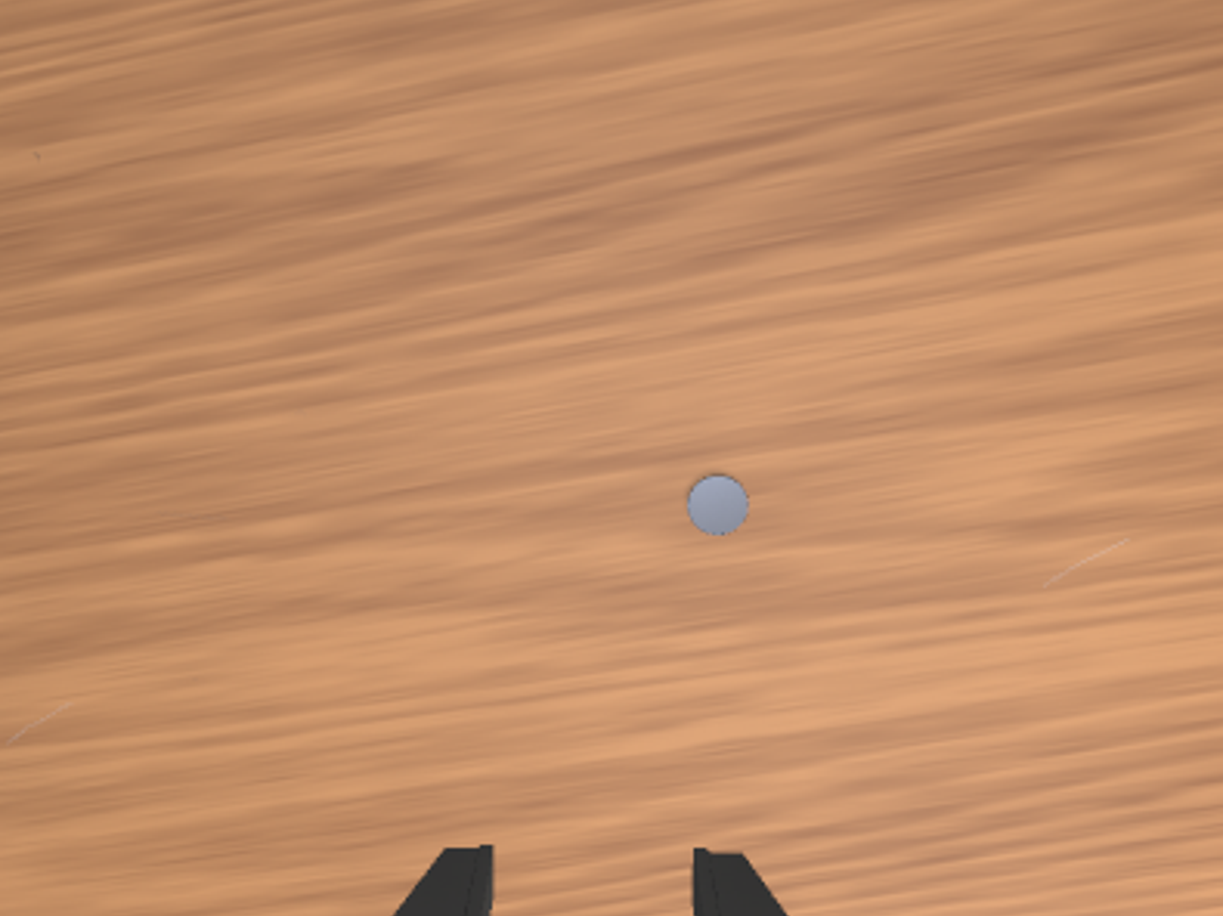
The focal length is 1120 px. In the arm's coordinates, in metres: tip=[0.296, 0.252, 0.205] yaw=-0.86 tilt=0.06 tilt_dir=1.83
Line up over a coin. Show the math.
Coin: pixel (716, 505)
Going straight down, the gripper lands at: (639, 441)
Offset right in the image ≈ 0.027 m
Offset up in the image ≈ -0.022 m
Image right, in the arm's axes = (cos(yaw), sin(yaw)) = (cos(-0.86), sin(-0.86)) = (0.652, -0.758)
Image up, in the arm's axes = (-sin(yaw), cos(yaw)) = (0.758, 0.652)
Move = offset right * image right + offset up * image up = 0.027 * (0.652, -0.758) + (-0.022) * (0.758, 0.652) = (0.001, -0.035) m
New position = tip + move = (0.296, 0.252) + (0.001, -0.035) = (0.297, 0.217) m
Distance to move = sqrt(0.001^2 + (-0.035)^2) = 0.035 m
Lined up to begin with (within 0.02 m)? 0.035 >= 0.02, so no
